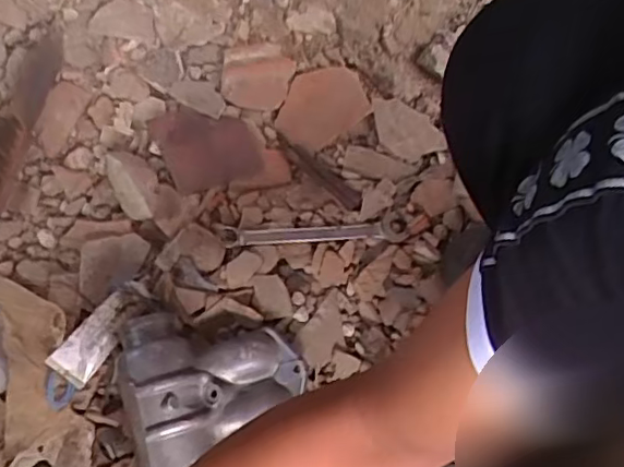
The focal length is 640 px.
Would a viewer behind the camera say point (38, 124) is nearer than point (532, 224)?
No

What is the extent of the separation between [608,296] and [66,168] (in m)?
0.627

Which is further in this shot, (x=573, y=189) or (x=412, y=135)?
(x=412, y=135)

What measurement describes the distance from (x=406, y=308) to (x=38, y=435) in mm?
399

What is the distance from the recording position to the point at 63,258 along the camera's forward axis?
0.712m

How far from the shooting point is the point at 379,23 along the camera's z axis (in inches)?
30.66

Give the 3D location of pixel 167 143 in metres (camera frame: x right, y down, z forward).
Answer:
(-0.162, -0.101, 0.721)

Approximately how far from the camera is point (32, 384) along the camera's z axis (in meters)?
0.652

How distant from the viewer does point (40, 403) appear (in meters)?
0.653

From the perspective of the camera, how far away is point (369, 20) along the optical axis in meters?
0.785

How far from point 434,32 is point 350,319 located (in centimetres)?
37.1

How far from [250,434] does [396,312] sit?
337 millimetres

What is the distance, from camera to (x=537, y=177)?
0.940 feet

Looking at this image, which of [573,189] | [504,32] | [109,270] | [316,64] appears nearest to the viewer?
[573,189]

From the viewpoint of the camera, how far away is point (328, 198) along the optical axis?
2.403 ft

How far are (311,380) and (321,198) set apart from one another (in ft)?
0.668

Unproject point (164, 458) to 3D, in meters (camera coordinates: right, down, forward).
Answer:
(-0.133, 0.203, 0.579)

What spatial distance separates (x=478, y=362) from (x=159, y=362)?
0.364 metres

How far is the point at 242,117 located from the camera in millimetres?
751

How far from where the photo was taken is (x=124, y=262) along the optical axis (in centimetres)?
69.3

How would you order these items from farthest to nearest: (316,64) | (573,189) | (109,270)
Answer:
(316,64)
(109,270)
(573,189)

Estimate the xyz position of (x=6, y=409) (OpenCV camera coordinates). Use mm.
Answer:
(-308, 177, 646)

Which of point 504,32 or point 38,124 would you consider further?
point 38,124
